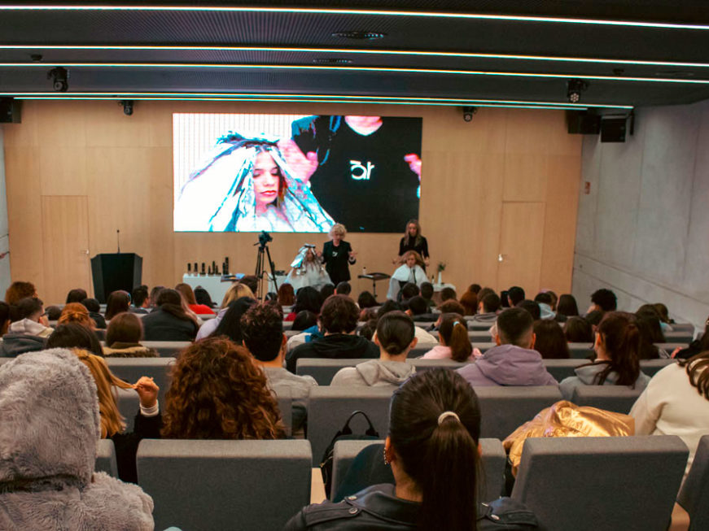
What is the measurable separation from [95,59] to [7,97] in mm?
4508

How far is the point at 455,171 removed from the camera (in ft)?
36.5

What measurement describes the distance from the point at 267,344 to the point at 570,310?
4.14m

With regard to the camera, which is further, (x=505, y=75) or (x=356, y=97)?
(x=356, y=97)

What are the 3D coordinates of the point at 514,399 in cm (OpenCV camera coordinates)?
(80, 67, 340)

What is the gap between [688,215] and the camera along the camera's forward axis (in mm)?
8311

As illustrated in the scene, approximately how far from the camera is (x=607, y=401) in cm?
344

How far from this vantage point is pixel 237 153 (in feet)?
34.4

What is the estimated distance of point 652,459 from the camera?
2.56 metres

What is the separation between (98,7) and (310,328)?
112 inches

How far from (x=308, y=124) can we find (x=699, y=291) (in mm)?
5945

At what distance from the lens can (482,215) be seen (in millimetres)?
11307

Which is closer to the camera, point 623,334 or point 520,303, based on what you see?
point 623,334

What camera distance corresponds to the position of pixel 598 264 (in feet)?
35.1

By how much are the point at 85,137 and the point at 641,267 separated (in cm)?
848

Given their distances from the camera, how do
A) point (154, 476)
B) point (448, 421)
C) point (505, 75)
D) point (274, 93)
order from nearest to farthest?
point (448, 421) < point (154, 476) < point (505, 75) < point (274, 93)

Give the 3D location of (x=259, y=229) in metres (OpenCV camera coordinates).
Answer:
(-1.55, -0.58, 10.75)

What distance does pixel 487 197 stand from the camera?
11273 millimetres

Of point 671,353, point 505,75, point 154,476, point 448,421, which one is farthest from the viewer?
point 505,75

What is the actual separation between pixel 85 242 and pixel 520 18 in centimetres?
852

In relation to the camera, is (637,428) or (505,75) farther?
(505,75)

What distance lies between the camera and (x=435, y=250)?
11324 millimetres

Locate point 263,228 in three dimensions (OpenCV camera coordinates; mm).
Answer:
(-1480, -607, 10752)
